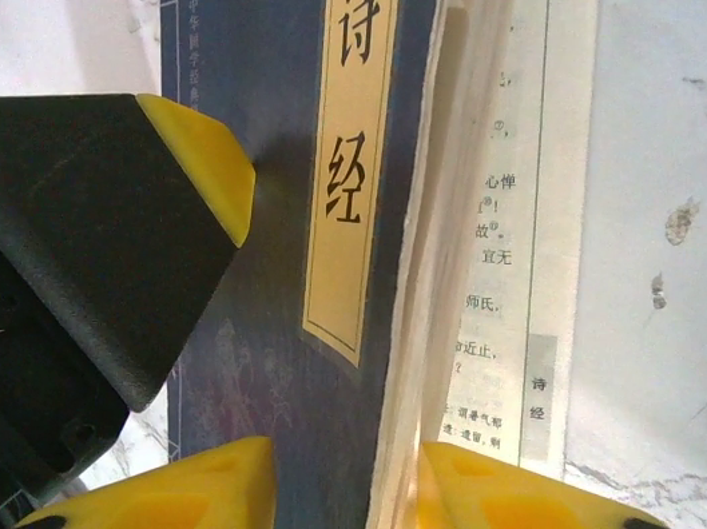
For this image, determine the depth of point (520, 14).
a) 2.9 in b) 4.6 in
b
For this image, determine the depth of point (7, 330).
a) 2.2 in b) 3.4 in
b
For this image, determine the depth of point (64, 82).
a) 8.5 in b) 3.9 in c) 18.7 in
a
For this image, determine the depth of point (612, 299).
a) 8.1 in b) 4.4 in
b
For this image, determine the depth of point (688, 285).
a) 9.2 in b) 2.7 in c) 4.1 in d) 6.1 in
c
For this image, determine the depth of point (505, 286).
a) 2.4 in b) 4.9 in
b
